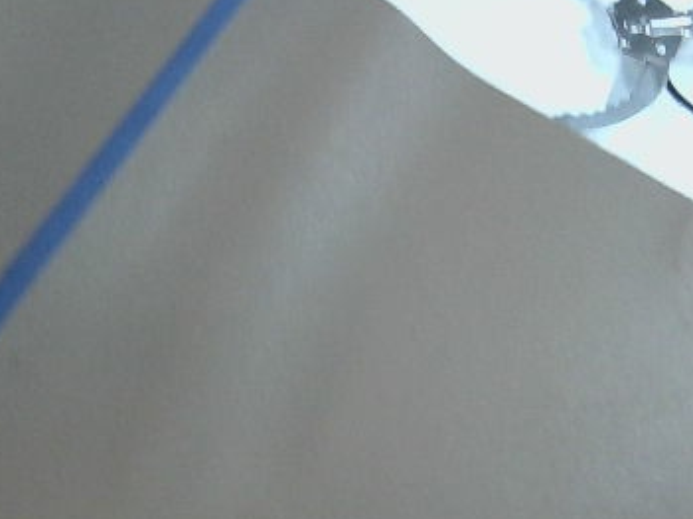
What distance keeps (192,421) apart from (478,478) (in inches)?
3.77

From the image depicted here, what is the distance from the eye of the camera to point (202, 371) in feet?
0.975

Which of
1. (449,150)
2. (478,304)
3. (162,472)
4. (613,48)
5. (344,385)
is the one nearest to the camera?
(162,472)

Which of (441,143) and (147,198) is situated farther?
(441,143)

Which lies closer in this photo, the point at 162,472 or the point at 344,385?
the point at 162,472

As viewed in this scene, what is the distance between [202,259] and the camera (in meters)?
0.315

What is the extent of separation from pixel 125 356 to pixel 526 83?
316mm

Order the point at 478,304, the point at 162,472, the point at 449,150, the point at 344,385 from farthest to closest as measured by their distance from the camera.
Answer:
the point at 449,150 > the point at 478,304 > the point at 344,385 > the point at 162,472

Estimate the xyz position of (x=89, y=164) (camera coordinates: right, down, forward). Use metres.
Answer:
(-0.089, -0.033, 0.323)

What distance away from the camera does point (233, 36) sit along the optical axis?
0.361 m

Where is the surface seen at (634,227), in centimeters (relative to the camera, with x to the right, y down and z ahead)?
(11.4, -1.2, 36.2)

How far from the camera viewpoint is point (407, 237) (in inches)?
13.30

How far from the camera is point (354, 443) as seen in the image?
0.977 feet

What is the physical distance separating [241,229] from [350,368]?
62 mm

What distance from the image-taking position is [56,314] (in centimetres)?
29.6

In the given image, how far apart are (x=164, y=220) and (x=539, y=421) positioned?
0.148m

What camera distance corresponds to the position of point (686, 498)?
315mm

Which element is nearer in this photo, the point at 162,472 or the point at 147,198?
the point at 162,472

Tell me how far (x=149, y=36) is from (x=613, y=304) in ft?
0.664

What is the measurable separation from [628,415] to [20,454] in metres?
0.204

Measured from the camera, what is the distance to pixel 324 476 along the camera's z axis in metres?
0.291

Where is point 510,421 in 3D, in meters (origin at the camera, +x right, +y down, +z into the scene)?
(0.057, 0.056, 0.314)

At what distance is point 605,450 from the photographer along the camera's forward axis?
1.038ft
